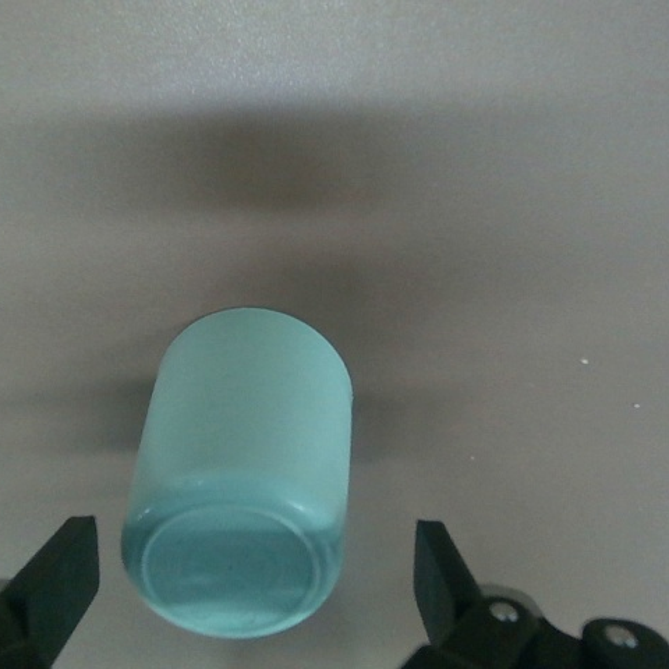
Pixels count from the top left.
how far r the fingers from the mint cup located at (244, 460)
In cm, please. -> Approx. 4.6 cm
